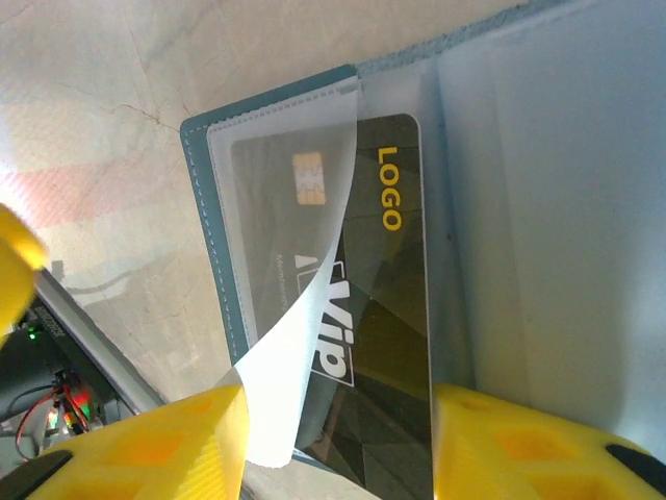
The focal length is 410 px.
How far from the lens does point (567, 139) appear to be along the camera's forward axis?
2.62 inches

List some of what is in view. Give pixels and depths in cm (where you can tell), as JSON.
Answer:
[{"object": "open card holder", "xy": [201, 198]}, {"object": "yellow-black card", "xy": [390, 281], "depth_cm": 7.9}]

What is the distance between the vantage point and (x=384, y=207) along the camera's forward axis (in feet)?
0.246

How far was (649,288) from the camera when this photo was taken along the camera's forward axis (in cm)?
6.5

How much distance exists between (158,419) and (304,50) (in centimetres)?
8.5

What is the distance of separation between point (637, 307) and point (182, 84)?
13.2 cm

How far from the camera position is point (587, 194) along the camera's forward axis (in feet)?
0.220

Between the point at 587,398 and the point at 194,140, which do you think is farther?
the point at 194,140

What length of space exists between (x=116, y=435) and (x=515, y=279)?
7.8cm

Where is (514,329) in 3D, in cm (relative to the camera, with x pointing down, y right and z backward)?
(1.6, 3.8, -8.2)

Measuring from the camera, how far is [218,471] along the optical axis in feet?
0.234

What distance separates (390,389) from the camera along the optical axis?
0.086 metres

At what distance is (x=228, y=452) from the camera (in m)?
0.078

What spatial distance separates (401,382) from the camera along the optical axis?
8.3 cm

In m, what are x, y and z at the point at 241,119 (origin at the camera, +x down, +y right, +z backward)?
(-0.032, -0.021, -0.098)

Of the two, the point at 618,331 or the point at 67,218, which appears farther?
the point at 67,218

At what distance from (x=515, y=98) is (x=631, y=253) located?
32 millimetres
